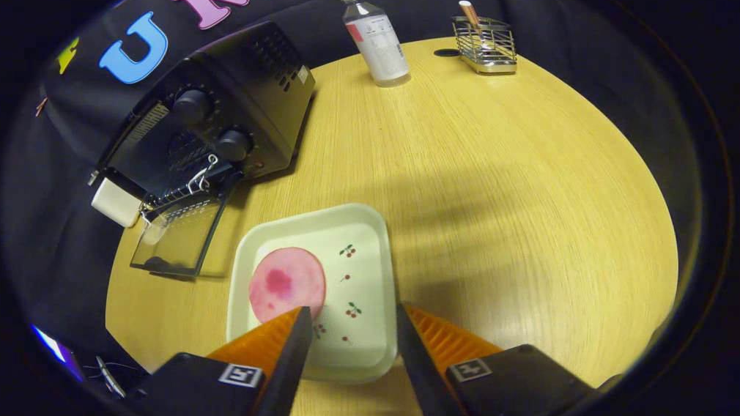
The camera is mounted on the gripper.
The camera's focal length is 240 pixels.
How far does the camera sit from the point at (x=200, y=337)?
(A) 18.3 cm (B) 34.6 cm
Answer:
A
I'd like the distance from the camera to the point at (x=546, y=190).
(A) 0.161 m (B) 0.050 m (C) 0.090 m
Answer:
A
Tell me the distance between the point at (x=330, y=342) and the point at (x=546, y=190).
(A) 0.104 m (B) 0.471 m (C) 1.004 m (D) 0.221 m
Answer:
D
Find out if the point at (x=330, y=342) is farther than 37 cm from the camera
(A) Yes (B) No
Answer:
B
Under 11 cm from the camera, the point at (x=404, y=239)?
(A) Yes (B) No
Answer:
B
